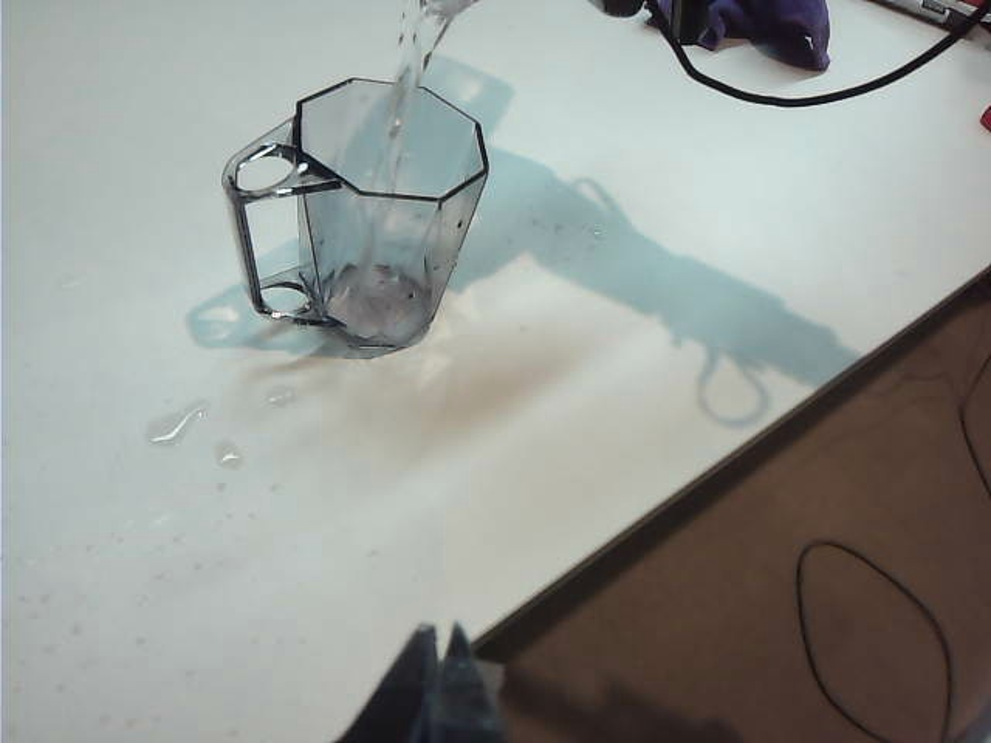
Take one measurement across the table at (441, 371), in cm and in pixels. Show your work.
Physical span ≈ 42.8 cm
Edge pixels: (11, 371), (840, 371)
Apparent span = 840 − 11 = 829 px
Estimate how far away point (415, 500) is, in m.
0.31
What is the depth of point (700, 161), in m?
0.53
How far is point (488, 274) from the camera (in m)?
0.41
